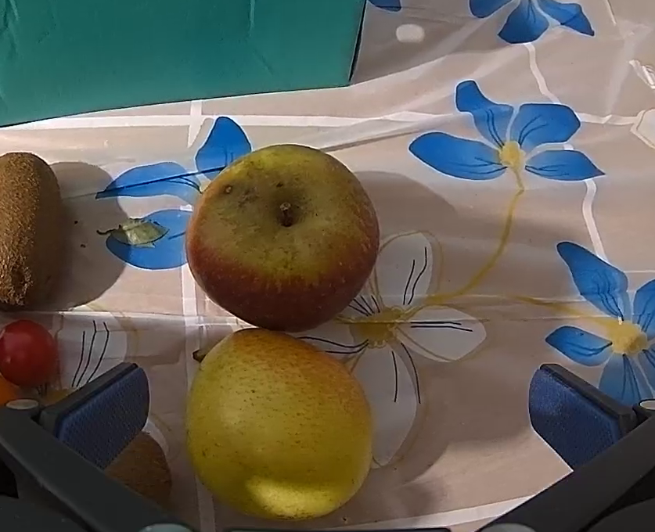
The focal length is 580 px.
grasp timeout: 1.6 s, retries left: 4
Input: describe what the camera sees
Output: Gripper fingers reach over a floral tablecloth holding several fruits, with a teal box-like object at the top left.
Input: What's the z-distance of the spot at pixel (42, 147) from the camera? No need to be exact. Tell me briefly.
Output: Around 26 centimetres.
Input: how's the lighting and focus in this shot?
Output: It's well lit and mostly sharp, with soft shadows on the cloth.
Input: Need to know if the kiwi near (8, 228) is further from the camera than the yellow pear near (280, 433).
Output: yes
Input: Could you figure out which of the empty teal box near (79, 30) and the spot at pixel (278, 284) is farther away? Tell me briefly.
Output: The empty teal box near (79, 30).
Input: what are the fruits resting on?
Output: a flower-patterned tablecloth
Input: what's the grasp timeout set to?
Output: The grasp timeout is 1.6 s.
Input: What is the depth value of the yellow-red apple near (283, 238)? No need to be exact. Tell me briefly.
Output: Approximately 19 centimetres.
